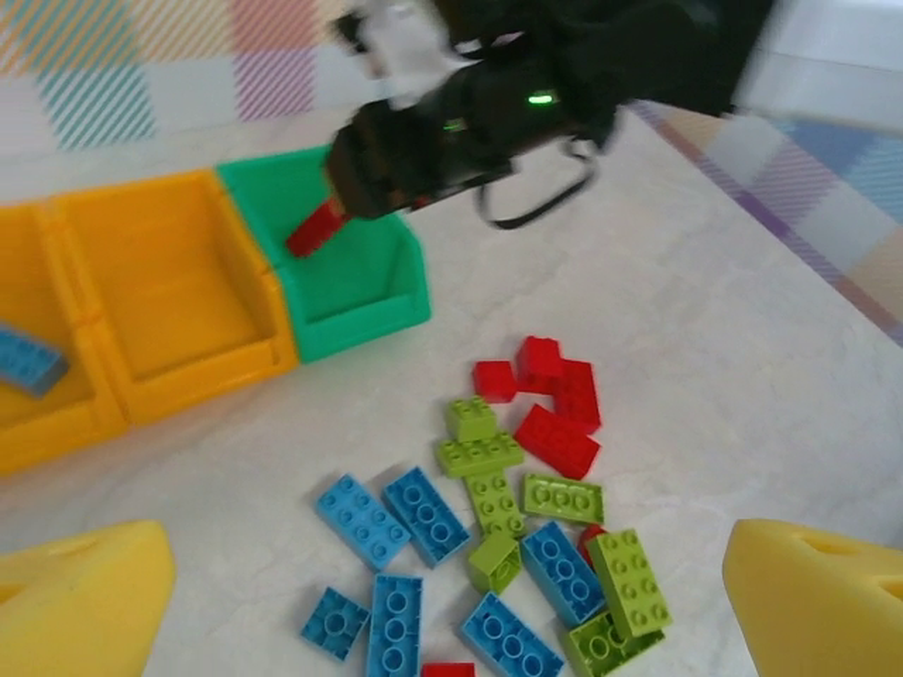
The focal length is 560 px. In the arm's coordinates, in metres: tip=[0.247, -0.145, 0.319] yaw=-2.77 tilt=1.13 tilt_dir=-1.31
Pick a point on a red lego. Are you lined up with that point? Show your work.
Red lego: at (546, 436)
Spot straight below the gripper: below the picture
Gap right in the picture ≈ 0.147 m
Gap up in the picture ≈ 0.183 m
Picture right, in the arm's axes = (cos(yaw), sin(yaw)) = (cos(-2.77), sin(-2.77)) = (-0.932, -0.363)
Picture up, in the arm's axes = (-sin(yaw), cos(yaw)) = (0.363, -0.932)
Move = gap right × picture right + gap up × picture up = 0.147 × (-0.932, -0.363) + 0.183 × (0.363, -0.932) = (-0.071, -0.224) m
Target = tip + move = (0.247, -0.145) + (-0.071, -0.224) = (0.176, -0.369) m
Distance to move = √((-0.071)² + (-0.224)²) = 0.235 m
Lined up (within 0.02 m)? 0.235 ≥ 0.02, so no
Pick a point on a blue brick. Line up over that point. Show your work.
Blue brick: at (412, 497)
Spot straight below the gripper: below the picture
Gap right in the picture ≈ 0.042 m
Gap up in the picture ≈ 0.127 m
Picture right, in the arm's axes = (cos(yaw), sin(yaw)) = (cos(-2.77), sin(-2.77)) = (-0.932, -0.363)
Picture up, in the arm's axes = (-sin(yaw), cos(yaw)) = (0.363, -0.932)
Move = gap right × picture right + gap up × picture up = 0.042 × (-0.932, -0.363) + 0.127 × (0.363, -0.932) = (0.007, -0.134) m
Target = tip + move = (0.247, -0.145) + (0.007, -0.134) = (0.254, -0.279) m
Distance to move = √(0.007² + (-0.134)²) = 0.134 m
Lined up before moving (within 0.02 m)? 0.134 ≥ 0.02, so no
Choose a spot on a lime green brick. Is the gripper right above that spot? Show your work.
Lime green brick: at (638, 607)
Spot straight below the gripper: below the picture
Gap right in the picture ≈ 0.188 m
Gap up in the picture ≈ 0.053 m
Picture right, in the arm's axes = (cos(yaw), sin(yaw)) = (cos(-2.77), sin(-2.77)) = (-0.932, -0.363)
Picture up, in the arm's axes = (-sin(yaw), cos(yaw)) = (0.363, -0.932)
Move = gap right × picture right + gap up × picture up = 0.188 × (-0.932, -0.363) + 0.053 × (0.363, -0.932) = (-0.156, -0.118) m
Target = tip + move = (0.247, -0.145) + (-0.156, -0.118) = (0.091, -0.263) m
Distance to move = √((-0.156)² + (-0.118)²) = 0.196 m
Lined up (within 0.02 m)? 0.196 ≥ 0.02, so no
